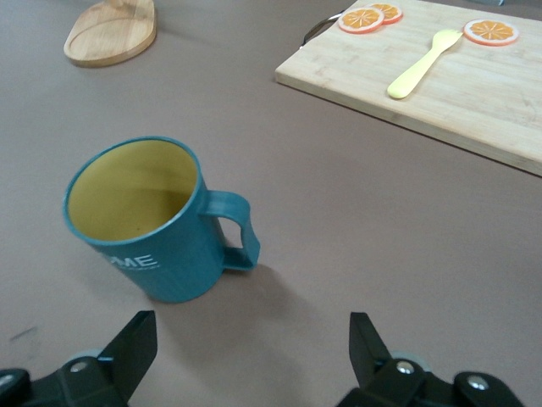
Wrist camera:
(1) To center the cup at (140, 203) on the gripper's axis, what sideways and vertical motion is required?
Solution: Left by 91 mm, up by 58 mm
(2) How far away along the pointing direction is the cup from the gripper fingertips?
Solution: 90 mm
